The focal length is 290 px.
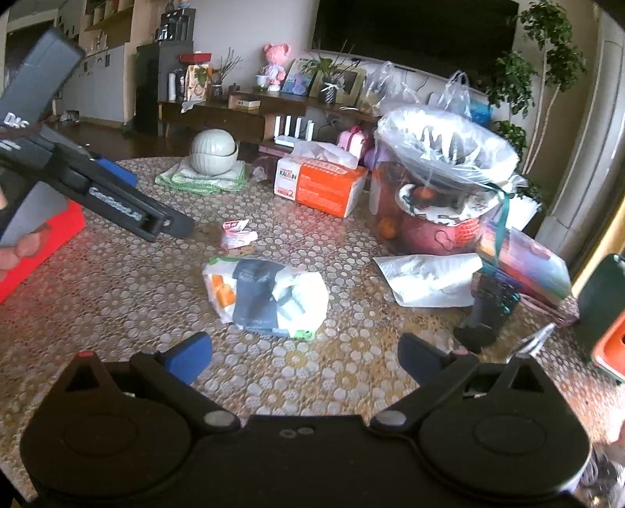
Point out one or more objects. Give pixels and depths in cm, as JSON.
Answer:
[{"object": "tissue box", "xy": [320, 184], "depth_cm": 43.8}, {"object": "crumpled packet", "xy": [270, 299], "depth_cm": 24.1}]

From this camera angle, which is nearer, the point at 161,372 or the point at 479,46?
the point at 161,372

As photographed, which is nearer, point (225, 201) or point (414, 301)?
point (414, 301)

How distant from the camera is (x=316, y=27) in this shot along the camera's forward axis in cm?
141.4

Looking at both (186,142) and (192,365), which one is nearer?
(192,365)

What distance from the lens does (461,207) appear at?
341 mm

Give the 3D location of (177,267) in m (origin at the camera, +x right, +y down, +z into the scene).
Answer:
(-0.153, 0.000, 0.325)

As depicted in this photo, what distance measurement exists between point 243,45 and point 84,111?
8.880 feet

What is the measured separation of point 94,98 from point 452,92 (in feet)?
12.509

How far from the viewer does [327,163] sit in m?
0.445

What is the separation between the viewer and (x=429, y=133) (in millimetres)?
318

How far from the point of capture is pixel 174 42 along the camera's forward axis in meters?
1.756

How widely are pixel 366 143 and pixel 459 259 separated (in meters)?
1.398

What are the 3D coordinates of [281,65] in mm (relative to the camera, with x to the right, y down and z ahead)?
(-180, -1418, 1702)

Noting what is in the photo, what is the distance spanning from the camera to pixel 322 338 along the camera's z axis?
0.278 metres

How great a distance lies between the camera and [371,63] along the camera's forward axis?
4.774ft

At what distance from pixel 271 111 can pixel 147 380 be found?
197.3 centimetres

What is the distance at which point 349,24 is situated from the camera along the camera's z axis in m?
1.315
